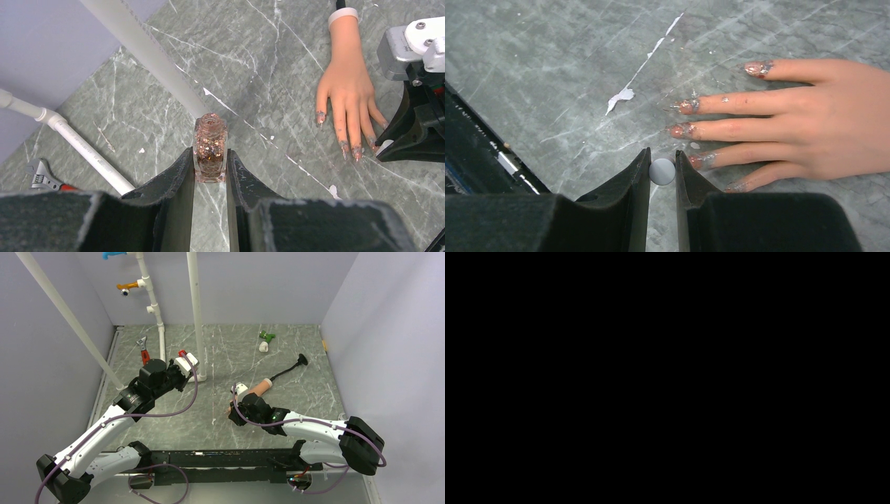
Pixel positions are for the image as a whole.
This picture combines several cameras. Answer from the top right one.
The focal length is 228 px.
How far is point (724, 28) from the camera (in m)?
0.195
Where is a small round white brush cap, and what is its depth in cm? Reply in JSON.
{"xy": [663, 171], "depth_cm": 12.8}
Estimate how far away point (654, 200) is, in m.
0.209
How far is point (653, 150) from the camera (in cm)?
20.9
